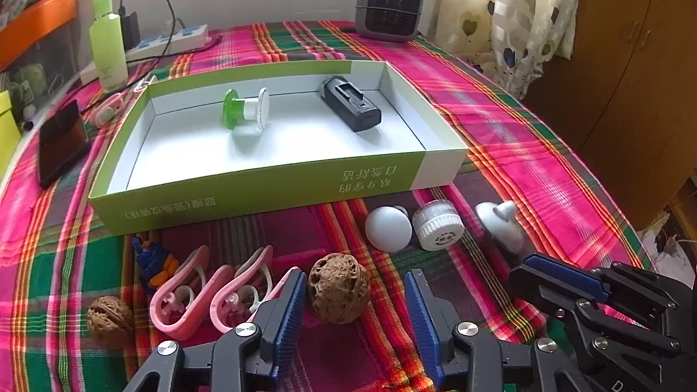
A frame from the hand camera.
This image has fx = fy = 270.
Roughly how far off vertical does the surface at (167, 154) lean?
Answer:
89°
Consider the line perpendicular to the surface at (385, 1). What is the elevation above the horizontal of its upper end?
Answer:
8°
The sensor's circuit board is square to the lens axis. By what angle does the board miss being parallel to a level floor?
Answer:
42°
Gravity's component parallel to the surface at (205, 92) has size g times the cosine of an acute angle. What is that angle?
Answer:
7°
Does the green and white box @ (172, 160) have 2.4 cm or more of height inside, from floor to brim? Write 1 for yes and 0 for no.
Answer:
1
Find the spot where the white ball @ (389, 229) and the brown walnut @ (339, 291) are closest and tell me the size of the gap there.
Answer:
2.5 cm
